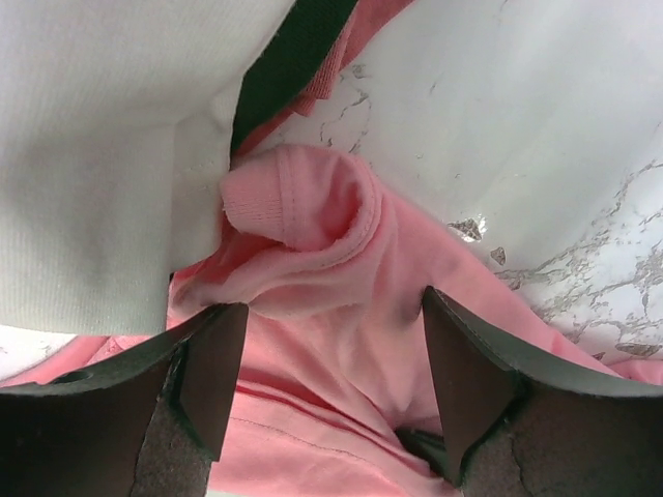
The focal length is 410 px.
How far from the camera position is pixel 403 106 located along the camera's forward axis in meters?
0.124

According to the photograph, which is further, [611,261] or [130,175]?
[611,261]

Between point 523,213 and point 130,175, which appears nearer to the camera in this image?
point 130,175

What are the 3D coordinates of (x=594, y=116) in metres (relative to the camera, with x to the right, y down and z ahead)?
(0.084, -0.044, 0.132)

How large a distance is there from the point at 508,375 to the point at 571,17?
0.105 m

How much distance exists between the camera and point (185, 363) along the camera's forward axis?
9.0 centimetres

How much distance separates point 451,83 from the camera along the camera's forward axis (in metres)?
0.121

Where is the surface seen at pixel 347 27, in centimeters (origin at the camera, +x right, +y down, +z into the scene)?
(0.2, -5.4, 9.7)

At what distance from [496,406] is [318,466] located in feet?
0.455

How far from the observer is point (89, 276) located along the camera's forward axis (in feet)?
0.301

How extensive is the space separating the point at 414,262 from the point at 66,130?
0.111 m

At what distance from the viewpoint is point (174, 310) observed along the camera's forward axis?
5.33 inches

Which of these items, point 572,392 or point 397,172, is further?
point 397,172

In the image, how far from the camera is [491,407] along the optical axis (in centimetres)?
8.4

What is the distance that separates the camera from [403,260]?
0.146m

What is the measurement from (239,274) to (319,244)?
0.089ft

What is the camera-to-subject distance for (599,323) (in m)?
0.186

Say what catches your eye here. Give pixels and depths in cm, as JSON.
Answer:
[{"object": "bunched pink cloth", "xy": [342, 270], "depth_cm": 13.2}]
